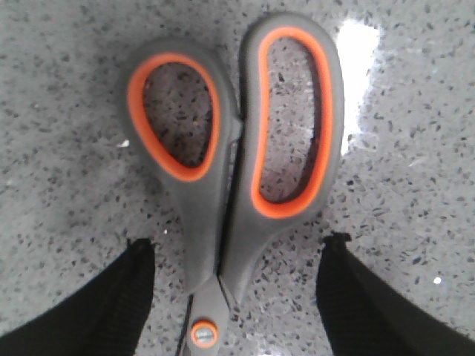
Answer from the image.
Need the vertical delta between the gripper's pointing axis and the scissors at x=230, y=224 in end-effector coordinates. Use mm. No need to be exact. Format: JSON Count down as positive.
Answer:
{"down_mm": -4}
